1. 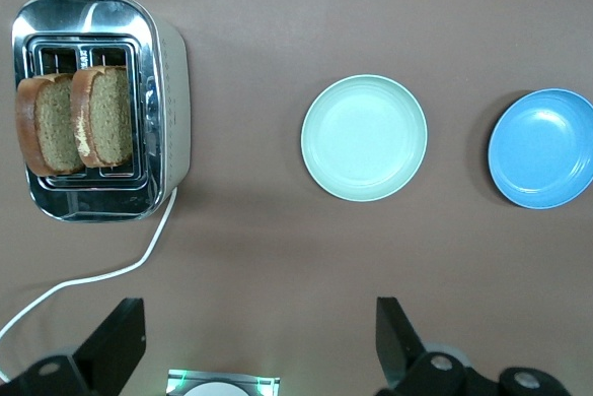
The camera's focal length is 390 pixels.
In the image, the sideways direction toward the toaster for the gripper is left.
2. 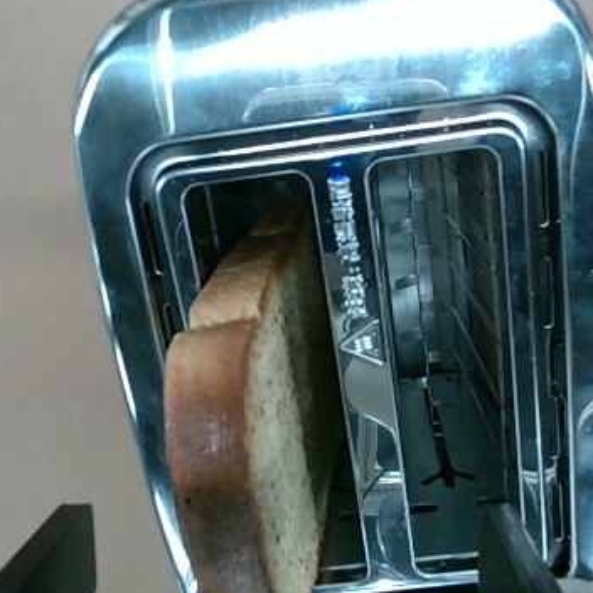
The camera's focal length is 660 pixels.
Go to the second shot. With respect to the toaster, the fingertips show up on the left side of the frame.
